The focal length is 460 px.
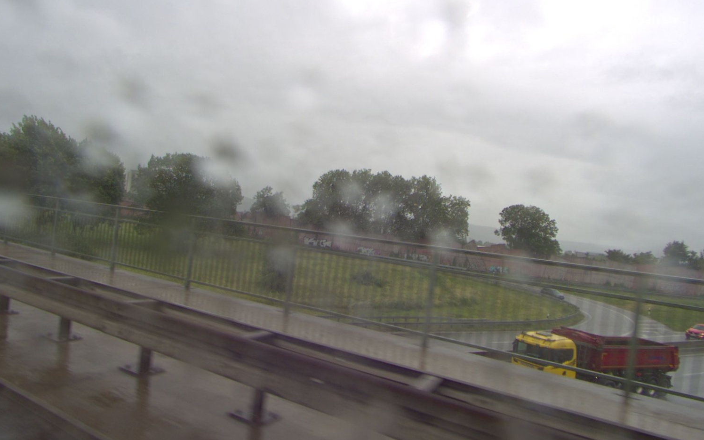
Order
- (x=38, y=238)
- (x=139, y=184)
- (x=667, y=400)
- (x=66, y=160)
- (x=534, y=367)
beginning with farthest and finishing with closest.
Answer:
1. (x=139, y=184)
2. (x=66, y=160)
3. (x=667, y=400)
4. (x=534, y=367)
5. (x=38, y=238)

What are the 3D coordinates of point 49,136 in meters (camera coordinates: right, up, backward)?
(-38.80, 10.34, -58.28)

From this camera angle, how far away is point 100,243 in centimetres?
989

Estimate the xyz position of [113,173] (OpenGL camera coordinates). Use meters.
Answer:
(-34.70, 6.48, -66.11)

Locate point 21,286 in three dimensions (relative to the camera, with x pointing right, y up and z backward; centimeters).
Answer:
(-339, -66, -460)

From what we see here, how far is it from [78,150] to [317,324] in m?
49.5

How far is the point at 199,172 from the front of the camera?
69.3m

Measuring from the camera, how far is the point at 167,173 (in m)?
67.8

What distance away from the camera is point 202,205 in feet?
221

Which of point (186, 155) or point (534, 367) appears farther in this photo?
point (186, 155)

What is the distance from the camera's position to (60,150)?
62181 millimetres

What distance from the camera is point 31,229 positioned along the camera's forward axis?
37.1 ft

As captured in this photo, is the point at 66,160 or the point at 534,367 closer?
the point at 534,367

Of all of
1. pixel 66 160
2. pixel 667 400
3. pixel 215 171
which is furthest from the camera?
pixel 215 171

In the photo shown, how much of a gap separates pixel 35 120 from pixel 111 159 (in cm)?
1037

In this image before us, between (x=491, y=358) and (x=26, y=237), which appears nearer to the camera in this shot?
(x=26, y=237)

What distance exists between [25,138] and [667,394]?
223ft

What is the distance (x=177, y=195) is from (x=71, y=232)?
201ft

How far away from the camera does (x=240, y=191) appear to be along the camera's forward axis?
73.7 metres

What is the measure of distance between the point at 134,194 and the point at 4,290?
68151 mm

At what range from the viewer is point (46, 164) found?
63434 millimetres

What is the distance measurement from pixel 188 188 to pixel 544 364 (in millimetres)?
57428

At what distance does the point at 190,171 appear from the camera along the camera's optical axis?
68.0 meters
